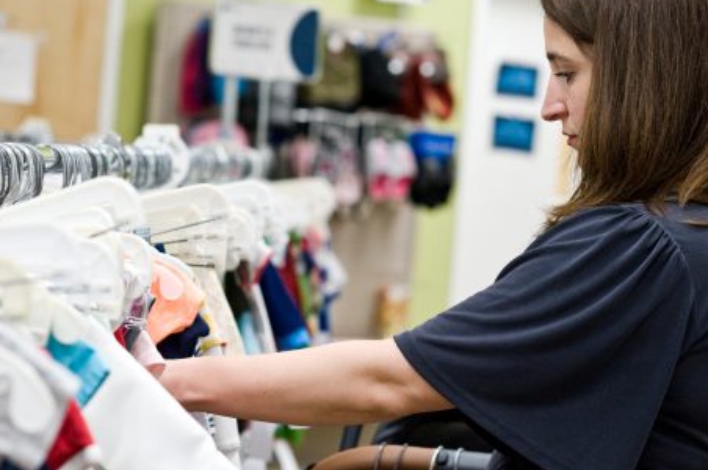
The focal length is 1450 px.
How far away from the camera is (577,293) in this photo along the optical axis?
1.87 m

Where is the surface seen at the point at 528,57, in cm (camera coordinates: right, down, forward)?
(98, -100, 813)

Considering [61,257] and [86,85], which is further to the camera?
[86,85]

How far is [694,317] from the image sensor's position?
1.91 metres

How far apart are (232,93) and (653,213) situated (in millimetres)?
4071

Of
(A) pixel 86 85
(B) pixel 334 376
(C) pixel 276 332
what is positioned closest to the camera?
(B) pixel 334 376

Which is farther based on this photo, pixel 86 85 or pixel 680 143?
pixel 86 85

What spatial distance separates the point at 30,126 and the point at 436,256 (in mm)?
2954

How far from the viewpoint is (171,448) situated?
164 centimetres

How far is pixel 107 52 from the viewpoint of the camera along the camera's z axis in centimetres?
704

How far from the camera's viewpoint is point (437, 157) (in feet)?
23.9

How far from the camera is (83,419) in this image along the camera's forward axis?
1519mm

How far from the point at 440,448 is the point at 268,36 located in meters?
3.29

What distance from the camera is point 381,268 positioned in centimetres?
744

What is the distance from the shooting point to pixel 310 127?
6987 mm

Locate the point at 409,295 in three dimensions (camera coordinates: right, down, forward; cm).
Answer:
(29, 31, 754)

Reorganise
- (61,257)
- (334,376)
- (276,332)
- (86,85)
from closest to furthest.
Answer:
(61,257) → (334,376) → (276,332) → (86,85)

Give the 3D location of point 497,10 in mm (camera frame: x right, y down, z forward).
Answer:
(793, -1243, 8008)

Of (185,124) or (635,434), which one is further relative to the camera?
(185,124)

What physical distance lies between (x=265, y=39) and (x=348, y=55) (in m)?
1.43

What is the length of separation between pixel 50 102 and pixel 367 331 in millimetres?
1951

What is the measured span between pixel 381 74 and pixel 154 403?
553cm

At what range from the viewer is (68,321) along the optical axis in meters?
1.56
